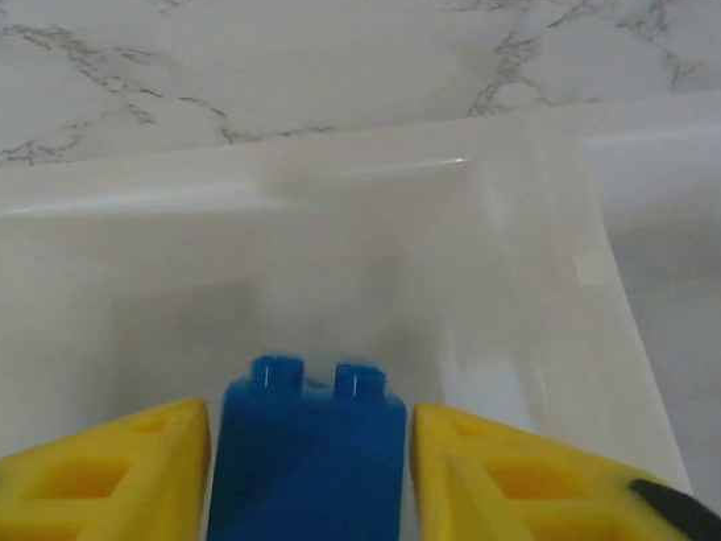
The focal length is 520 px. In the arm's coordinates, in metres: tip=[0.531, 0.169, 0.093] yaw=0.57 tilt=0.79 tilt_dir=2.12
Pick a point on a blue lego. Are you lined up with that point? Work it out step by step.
Blue lego: pixel (309, 463)
Spot straight below the gripper: (311, 429)
Offset right in the image ≈ -0.001 m
Offset up in the image ≈ -0.005 m
Image right, in the arm's axes = (cos(yaw), sin(yaw)) = (cos(0.57), sin(0.57)) = (0.842, 0.540)
Image up, in the arm's axes = (-sin(yaw), cos(yaw)) = (-0.540, 0.842)
Move = offset right × image right + offset up × image up = -0.001 × (0.842, 0.540) + (-0.005) × (-0.540, 0.842) = (0.002, -0.005) m
New position = tip + move = (0.531, 0.169) + (0.002, -0.005) = (0.533, 0.164) m
Length of the move = √(0.002² + (-0.005)²) = 0.005 m
Lined up (within 0.02 m)? 0.005 < 0.02, so yes
